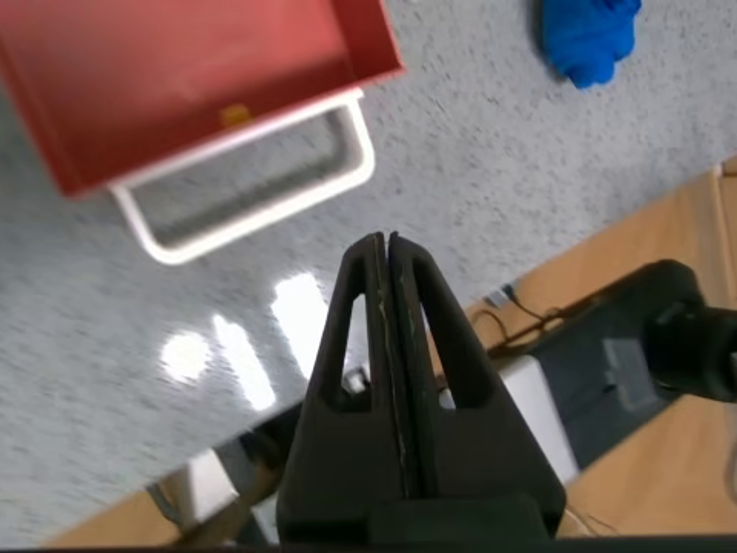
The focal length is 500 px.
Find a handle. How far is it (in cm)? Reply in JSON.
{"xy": [174, 254], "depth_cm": 27.8}
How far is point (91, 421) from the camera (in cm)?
30.6
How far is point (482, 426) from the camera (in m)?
0.076
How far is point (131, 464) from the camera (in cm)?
31.9
